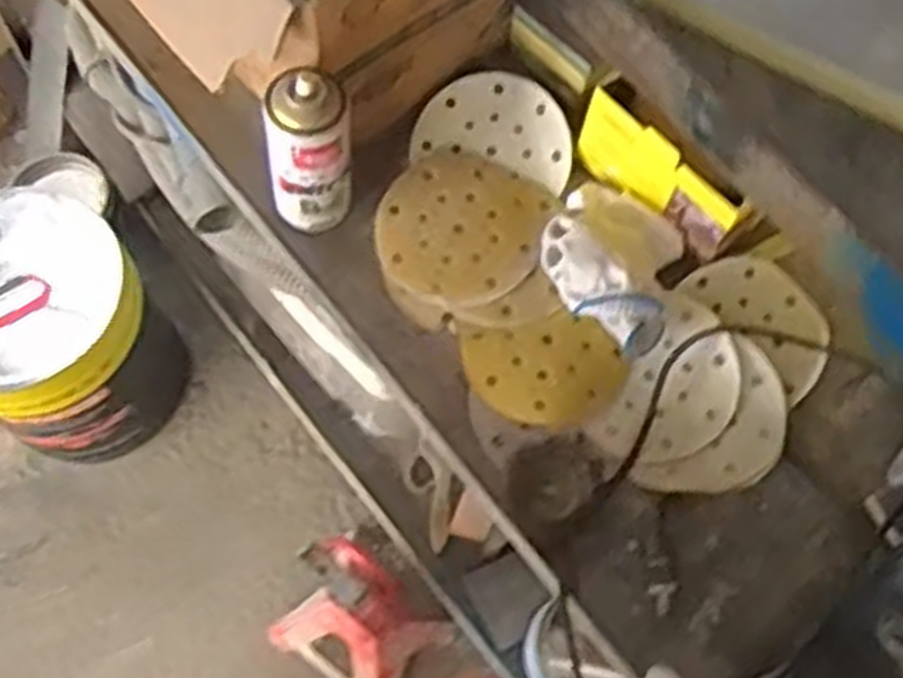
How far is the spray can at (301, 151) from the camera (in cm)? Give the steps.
Edge pixels: (301, 68), (320, 233)
Physical span ~ 13.2 cm
Span in pixels = sqrt((320 - 301)**2 + (233 - 68)**2) = 166 px
Focal length ~ 1060 px
Depth = focal length * physical span / span in pixels = 1060 * 13.2 / 166 = 84.3 cm
